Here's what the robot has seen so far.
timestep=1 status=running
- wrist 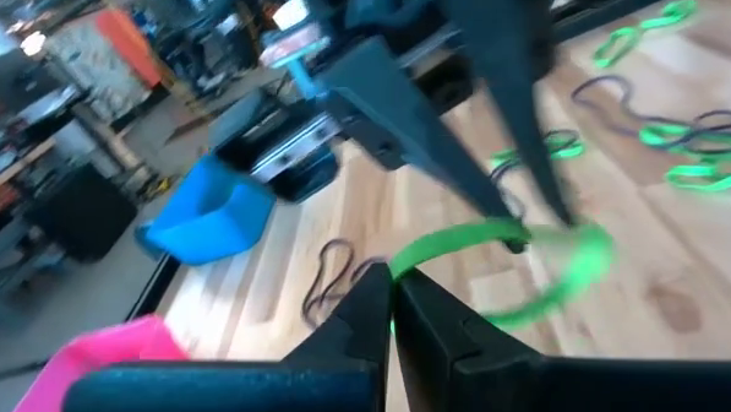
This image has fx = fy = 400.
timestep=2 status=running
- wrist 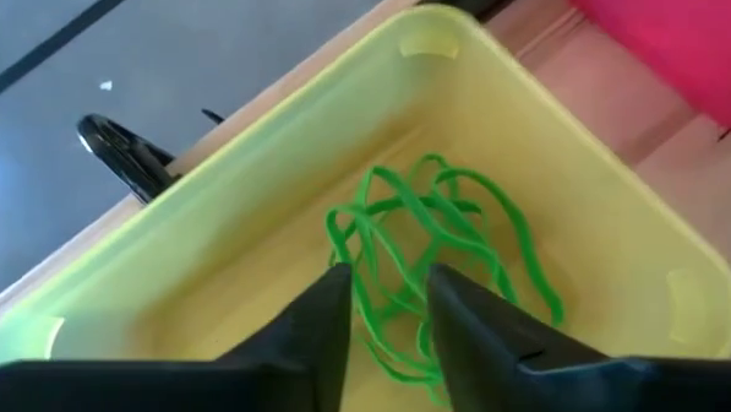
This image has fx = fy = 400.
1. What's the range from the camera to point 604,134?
0.6 feet.
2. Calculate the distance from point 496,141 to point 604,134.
0.2 feet.
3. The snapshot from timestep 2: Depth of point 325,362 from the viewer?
0.2 feet.
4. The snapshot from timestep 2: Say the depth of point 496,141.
0.5 feet.
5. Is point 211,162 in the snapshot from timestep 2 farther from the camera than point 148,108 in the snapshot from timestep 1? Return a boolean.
False
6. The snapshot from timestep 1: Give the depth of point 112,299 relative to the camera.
8.1 feet.
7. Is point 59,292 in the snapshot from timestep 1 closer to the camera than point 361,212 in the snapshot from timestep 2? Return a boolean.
False
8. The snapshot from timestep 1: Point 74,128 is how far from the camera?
12.3 feet.
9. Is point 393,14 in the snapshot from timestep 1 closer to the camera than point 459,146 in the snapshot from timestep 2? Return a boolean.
True
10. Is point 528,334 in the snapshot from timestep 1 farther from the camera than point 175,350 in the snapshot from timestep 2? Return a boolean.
True
